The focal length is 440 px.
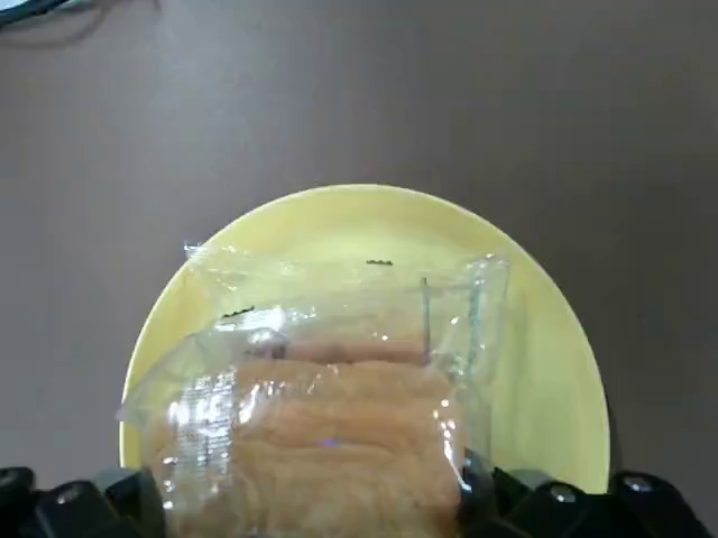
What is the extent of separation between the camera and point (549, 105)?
19.5 centimetres

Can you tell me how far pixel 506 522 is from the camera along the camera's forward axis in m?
0.094

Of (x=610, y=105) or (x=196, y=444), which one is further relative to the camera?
(x=610, y=105)

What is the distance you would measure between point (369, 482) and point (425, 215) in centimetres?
10.8

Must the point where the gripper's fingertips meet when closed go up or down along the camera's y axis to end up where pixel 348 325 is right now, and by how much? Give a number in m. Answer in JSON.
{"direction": "up", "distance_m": 0.031}

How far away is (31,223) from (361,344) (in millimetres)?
195

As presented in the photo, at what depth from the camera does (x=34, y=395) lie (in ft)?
0.667

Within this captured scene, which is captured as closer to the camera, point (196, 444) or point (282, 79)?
point (196, 444)

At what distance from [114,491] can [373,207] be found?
0.423 ft

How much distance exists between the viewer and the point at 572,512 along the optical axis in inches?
3.41

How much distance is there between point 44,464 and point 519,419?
21.0 centimetres

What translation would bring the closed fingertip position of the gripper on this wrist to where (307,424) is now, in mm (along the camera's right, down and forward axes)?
(-5, -12, -44)

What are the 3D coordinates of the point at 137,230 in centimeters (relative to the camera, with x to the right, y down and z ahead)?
(-10.9, -2.2, 21.1)

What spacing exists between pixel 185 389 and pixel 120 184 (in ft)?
0.465

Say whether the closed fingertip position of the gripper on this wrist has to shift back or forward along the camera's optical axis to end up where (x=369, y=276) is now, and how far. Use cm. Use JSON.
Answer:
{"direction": "forward", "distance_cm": 3.0}

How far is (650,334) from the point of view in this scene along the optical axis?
0.569 feet

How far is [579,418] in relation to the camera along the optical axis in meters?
0.159

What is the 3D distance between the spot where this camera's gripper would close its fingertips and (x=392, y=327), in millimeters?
39

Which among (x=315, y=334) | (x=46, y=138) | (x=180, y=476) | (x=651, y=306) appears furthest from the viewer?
(x=46, y=138)

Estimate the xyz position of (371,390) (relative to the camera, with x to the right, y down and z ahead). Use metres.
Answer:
(0.003, 0.032, 0.119)

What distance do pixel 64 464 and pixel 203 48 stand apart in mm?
213

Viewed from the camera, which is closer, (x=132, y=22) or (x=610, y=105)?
(x=610, y=105)

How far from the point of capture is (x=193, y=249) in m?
0.203

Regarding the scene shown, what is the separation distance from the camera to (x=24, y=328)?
21.0 cm

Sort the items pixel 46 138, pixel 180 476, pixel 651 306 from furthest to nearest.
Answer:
1. pixel 46 138
2. pixel 651 306
3. pixel 180 476

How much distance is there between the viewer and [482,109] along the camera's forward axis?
199 millimetres

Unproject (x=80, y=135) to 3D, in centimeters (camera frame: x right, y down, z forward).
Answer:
(-14.7, -7.3, 22.6)
